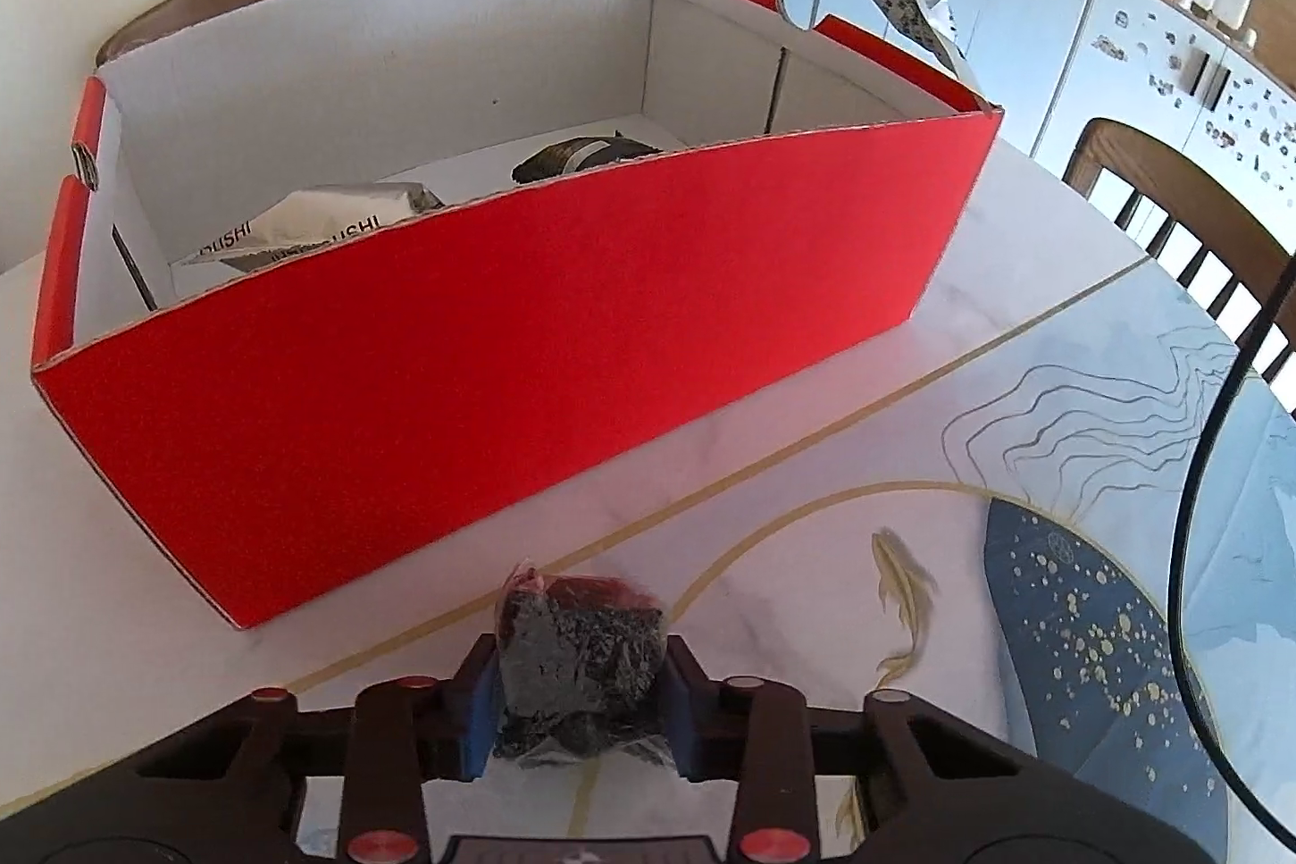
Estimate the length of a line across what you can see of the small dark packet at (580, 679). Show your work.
Real size ≈ 3.9 cm
Edges: (579, 576), (582, 758)
Size in the image = √((582 − 579)² + (758 − 576)²) = 182 px
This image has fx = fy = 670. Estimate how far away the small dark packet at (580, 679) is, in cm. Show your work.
Depth = focal length × real size / size in the image = 670 × 3.9 / 182 = 14.4 cm
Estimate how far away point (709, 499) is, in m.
0.203
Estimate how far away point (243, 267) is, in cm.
19.6
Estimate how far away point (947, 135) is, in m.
0.155
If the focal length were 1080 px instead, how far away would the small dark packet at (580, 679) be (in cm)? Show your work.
Depth = focal length × real size / size in the image = 1080 × 3.9 / 182 = 23.1 cm
